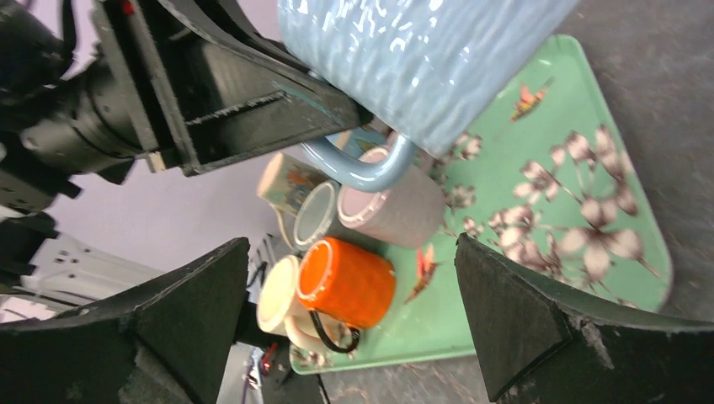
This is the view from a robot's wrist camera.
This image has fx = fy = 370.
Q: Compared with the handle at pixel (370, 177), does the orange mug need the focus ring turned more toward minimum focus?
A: No
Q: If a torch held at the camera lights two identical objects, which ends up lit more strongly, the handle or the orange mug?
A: The handle
